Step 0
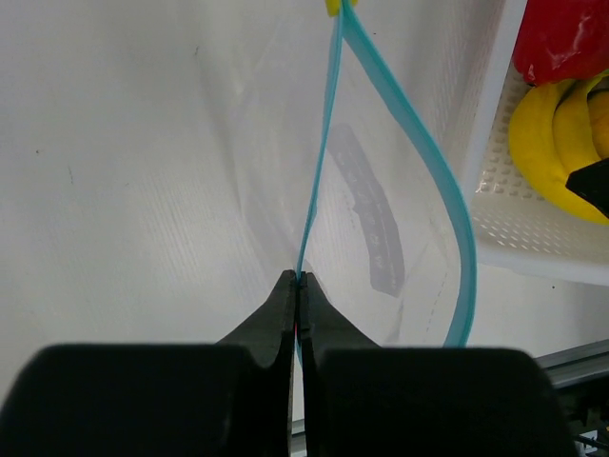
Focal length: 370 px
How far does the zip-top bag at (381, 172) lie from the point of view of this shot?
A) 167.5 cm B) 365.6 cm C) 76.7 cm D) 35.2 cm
D)

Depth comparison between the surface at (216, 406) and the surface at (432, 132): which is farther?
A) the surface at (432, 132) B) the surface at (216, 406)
A)

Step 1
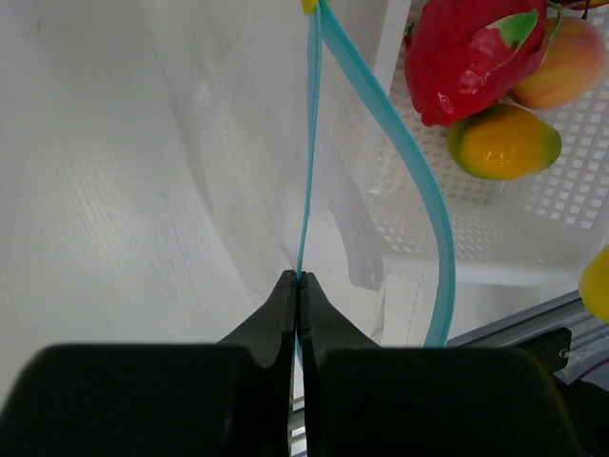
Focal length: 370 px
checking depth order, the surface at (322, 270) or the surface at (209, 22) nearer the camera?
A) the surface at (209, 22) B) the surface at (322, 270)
A)

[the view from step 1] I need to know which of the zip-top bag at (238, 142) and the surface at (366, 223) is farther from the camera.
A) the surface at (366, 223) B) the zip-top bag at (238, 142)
A)

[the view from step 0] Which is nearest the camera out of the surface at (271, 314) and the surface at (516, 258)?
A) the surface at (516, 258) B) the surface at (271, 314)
B)

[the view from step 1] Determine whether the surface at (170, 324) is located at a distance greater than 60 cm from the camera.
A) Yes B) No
B)

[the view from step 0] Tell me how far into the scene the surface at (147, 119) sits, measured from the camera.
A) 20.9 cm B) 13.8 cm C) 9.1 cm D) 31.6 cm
D)

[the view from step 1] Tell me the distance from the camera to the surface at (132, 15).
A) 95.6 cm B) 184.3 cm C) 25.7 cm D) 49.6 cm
C)

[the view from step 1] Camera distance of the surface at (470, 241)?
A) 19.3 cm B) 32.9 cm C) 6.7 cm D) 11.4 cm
B)

